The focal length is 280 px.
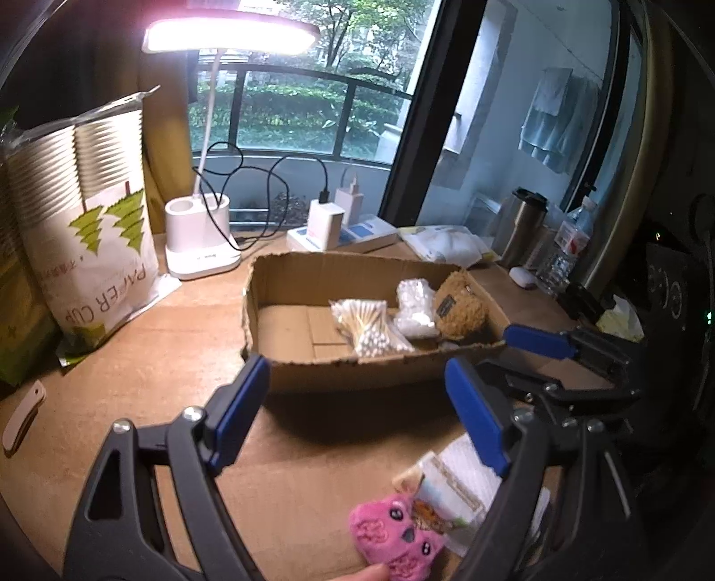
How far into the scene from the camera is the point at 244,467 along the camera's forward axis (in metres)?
0.162

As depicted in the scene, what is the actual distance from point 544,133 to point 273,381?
2.052m

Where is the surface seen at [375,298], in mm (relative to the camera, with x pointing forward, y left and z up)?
(329, -25, -13)

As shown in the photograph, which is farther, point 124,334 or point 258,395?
point 124,334

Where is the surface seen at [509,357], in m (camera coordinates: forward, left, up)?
(0.321, -0.211, -0.095)

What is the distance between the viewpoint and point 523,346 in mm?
178

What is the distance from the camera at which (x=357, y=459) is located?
7.53 inches

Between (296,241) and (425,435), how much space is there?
0.982 ft

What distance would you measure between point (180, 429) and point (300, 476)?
148 millimetres

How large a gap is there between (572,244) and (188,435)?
60.5 centimetres

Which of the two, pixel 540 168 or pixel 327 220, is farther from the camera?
pixel 540 168

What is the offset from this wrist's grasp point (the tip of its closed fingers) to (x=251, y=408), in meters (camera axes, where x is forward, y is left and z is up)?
(-0.040, 0.038, -0.010)

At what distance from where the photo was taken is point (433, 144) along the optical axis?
49.4 centimetres

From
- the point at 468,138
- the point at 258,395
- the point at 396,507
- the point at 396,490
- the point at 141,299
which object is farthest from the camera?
the point at 468,138

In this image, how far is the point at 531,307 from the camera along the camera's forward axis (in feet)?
1.417

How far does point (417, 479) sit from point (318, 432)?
91 millimetres

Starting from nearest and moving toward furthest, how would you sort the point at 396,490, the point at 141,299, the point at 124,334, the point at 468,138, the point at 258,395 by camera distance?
the point at 258,395 → the point at 396,490 → the point at 124,334 → the point at 141,299 → the point at 468,138

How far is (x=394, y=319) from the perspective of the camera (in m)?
0.303

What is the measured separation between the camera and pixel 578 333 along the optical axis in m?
0.156

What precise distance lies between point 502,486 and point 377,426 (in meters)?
0.184

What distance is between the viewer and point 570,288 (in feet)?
1.632

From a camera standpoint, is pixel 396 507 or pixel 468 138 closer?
pixel 396 507

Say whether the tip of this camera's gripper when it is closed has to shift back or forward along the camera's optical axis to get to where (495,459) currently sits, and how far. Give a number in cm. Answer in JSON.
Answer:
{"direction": "back", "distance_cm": 6.8}

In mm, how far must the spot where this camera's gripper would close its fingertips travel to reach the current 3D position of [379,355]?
123

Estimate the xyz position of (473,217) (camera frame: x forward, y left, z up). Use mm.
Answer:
(2235, -1068, 634)

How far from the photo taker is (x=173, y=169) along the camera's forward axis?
28.2 cm

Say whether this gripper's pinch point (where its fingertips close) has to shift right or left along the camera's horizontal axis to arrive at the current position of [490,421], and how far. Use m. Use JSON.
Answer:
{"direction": "right", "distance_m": 0.043}
